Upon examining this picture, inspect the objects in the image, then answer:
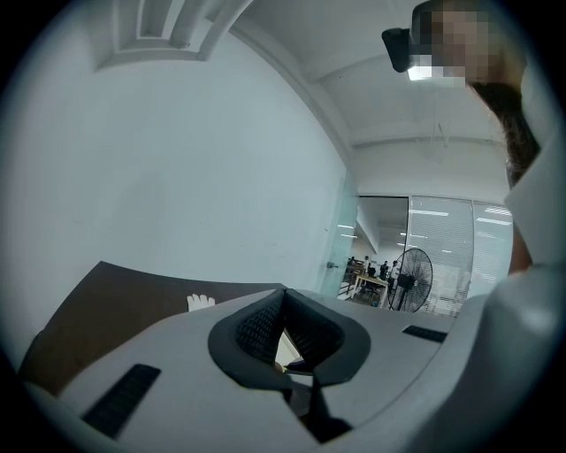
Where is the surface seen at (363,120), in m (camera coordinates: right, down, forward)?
(1.653, -2.231, 2.169)

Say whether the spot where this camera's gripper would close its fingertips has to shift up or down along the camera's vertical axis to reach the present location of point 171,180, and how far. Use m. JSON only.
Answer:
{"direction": "up", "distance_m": 0.280}

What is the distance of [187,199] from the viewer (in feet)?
1.992

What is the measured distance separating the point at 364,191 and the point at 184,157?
3.027m

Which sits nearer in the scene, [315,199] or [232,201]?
[232,201]

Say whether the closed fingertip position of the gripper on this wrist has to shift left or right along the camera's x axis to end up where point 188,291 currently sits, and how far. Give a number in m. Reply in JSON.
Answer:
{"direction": "left", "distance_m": 0.474}

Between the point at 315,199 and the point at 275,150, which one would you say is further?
the point at 315,199

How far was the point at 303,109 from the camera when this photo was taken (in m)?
1.191

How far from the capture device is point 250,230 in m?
0.913

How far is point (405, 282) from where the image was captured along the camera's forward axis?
1304mm

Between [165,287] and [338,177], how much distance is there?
2229 mm

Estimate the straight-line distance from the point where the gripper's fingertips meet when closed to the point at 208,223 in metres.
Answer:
0.745

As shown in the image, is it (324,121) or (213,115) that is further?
(324,121)

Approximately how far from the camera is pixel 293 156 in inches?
45.09

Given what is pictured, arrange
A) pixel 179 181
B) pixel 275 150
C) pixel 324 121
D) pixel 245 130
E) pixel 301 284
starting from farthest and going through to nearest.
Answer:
pixel 324 121 > pixel 301 284 > pixel 275 150 > pixel 245 130 > pixel 179 181

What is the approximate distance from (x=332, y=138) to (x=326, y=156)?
1.032m

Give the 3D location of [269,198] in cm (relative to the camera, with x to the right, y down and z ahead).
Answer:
(-11.9, -20.6, 100.0)

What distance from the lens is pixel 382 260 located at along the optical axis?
3.346m

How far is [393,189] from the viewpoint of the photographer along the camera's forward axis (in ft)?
7.115

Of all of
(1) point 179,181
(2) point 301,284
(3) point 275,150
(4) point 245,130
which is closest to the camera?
(1) point 179,181

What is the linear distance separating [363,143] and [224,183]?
10.788 ft

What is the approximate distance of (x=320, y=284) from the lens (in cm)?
178.9

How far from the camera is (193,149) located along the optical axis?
1.921 feet

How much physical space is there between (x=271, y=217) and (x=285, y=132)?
2.518 ft

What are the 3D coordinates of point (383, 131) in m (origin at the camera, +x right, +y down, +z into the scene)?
(2.105, -2.026, 2.128)

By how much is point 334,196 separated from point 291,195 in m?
0.948

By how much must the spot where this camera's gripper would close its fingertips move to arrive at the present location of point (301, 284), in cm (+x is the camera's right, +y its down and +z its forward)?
(17.3, 60.8, 131.9)
